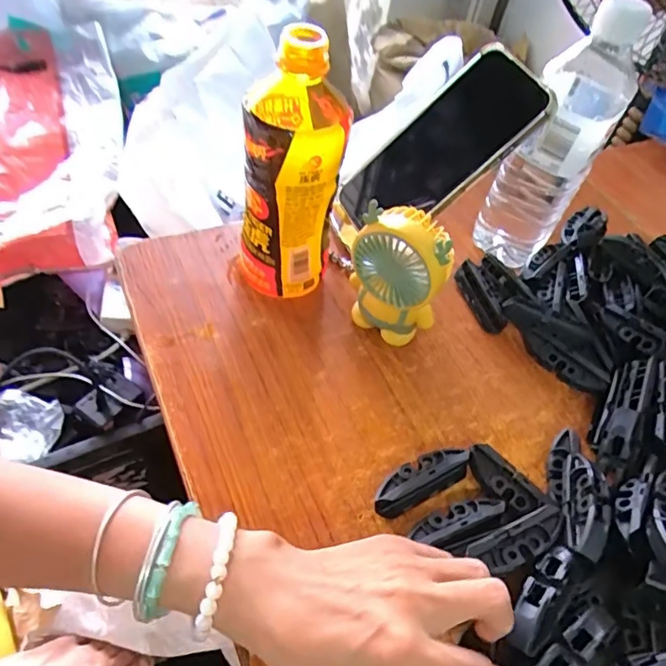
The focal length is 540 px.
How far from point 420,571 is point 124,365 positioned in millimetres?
597

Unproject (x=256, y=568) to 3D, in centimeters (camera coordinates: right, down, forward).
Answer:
(-3.8, 11.7, 26.9)

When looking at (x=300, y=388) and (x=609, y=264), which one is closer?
(x=300, y=388)

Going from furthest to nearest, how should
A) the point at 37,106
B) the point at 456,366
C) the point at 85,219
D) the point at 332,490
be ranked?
the point at 37,106, the point at 85,219, the point at 456,366, the point at 332,490

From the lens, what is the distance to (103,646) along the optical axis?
1.513ft

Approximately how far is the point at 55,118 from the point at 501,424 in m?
0.80

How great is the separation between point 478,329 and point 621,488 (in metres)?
0.16

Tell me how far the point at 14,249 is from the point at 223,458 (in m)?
0.54

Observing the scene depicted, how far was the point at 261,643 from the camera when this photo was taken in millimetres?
253

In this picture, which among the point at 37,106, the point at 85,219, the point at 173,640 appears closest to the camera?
the point at 173,640

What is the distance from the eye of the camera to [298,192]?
1.181 ft

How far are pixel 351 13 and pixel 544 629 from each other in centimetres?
198.0

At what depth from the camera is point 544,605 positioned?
284mm

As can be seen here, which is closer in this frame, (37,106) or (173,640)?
(173,640)

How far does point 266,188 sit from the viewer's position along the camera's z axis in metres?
0.37

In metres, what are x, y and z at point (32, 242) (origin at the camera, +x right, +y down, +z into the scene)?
(-0.393, -0.118, 0.707)

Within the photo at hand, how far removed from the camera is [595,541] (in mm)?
306

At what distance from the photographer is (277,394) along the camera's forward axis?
0.38 meters

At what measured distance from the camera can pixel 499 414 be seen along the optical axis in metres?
0.40

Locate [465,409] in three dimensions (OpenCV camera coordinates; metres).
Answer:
(0.097, 0.057, 0.398)

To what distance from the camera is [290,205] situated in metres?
0.37

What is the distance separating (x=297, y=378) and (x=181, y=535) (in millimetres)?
150

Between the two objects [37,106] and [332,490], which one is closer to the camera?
[332,490]
